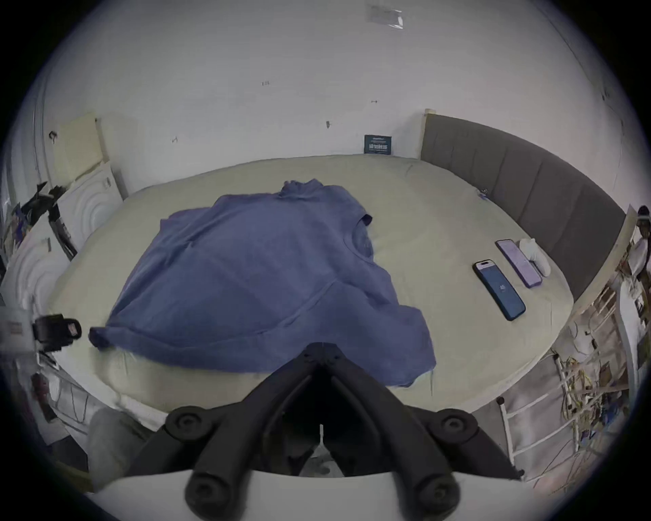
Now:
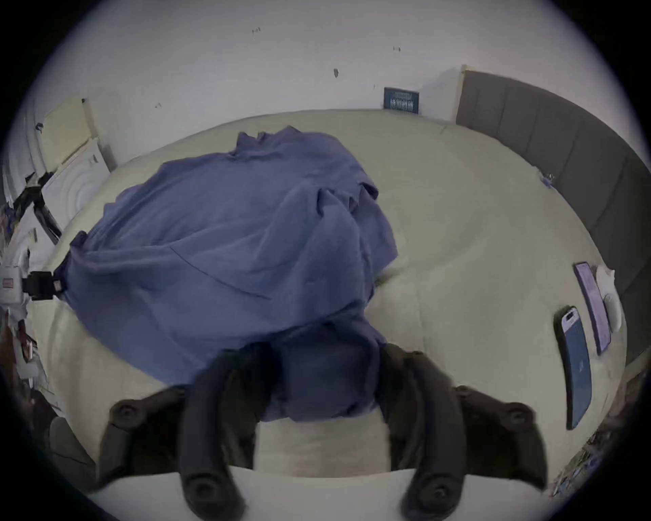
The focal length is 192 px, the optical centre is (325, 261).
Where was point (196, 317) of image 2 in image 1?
[308, 266]
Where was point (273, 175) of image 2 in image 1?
[319, 209]
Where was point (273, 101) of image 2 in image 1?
[279, 147]
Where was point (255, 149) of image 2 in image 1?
[297, 193]
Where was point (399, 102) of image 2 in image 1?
[376, 146]
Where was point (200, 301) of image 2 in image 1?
[307, 261]
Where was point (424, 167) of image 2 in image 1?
[394, 201]
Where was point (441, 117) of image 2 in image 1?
[408, 156]
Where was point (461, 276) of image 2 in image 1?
[412, 246]
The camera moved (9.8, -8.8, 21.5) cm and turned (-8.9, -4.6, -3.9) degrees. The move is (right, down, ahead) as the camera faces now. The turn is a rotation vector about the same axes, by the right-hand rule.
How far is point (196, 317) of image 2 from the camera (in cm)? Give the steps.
Same point in image 1: (308, 266)
Lens distortion: too large to triangulate
Estimated depth ≈ 12.5 cm
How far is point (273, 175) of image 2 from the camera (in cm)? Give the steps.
Same point in image 1: (319, 209)
Lens distortion: too large to triangulate
Estimated depth ≈ 22.3 cm
